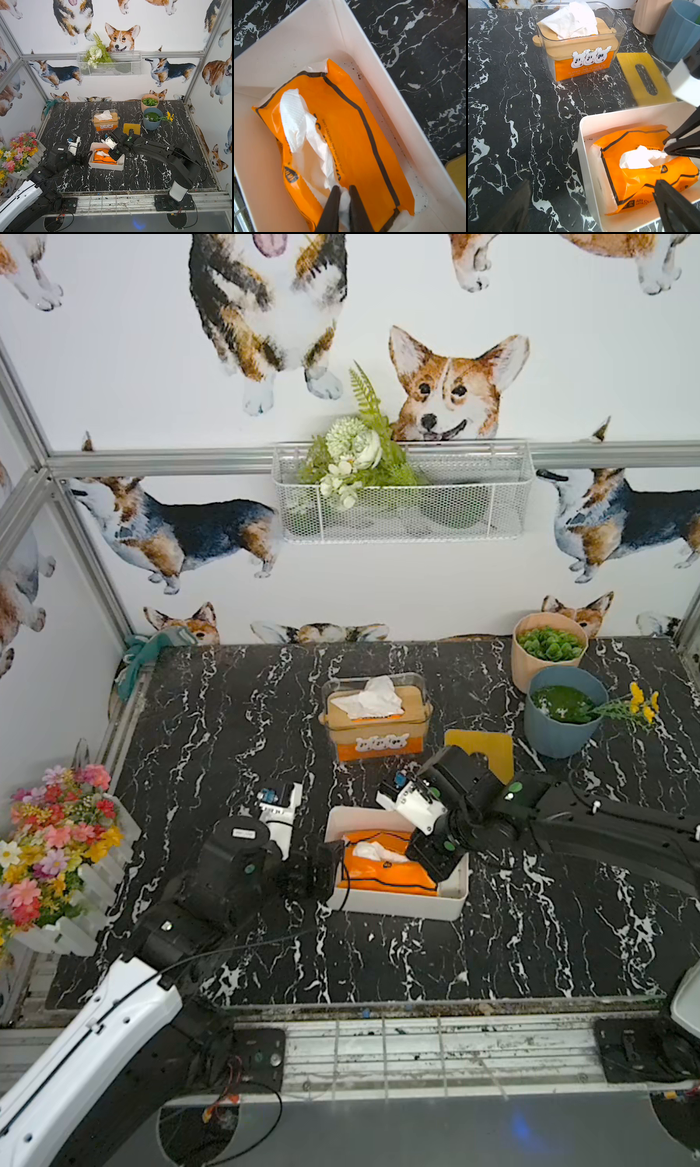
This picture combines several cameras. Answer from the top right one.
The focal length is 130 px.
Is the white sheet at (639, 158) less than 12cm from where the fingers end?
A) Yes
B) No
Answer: A) Yes
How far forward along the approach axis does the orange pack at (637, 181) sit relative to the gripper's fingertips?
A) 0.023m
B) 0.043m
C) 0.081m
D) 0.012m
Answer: B) 0.043m
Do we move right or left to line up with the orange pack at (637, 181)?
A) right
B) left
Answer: A) right
